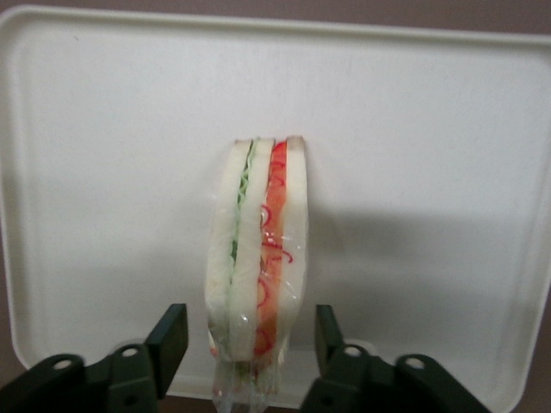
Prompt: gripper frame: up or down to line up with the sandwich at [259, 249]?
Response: Up

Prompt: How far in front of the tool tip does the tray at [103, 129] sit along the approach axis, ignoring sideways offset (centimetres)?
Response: Roughly 8.2 centimetres

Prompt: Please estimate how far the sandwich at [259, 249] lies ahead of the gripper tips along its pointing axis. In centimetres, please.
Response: Roughly 1.2 centimetres

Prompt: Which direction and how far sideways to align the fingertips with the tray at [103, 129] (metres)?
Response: 0.107 metres to the left

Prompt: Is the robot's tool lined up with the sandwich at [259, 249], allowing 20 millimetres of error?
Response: No

